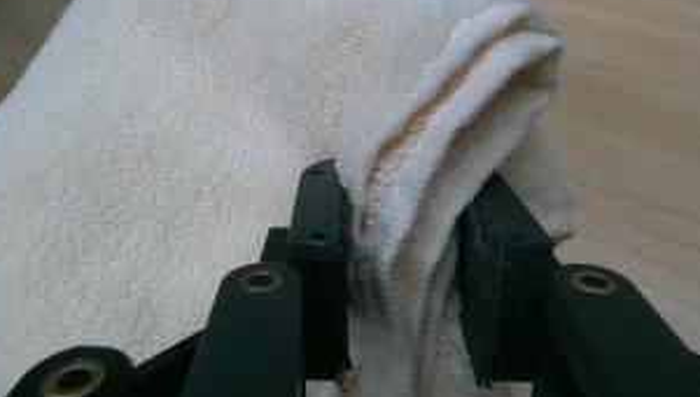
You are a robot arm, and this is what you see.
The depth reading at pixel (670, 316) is 14 cm.
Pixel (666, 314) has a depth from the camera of 14 cm.
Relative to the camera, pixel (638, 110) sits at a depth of 17 cm.
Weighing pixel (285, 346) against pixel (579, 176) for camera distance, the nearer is pixel (285, 346).
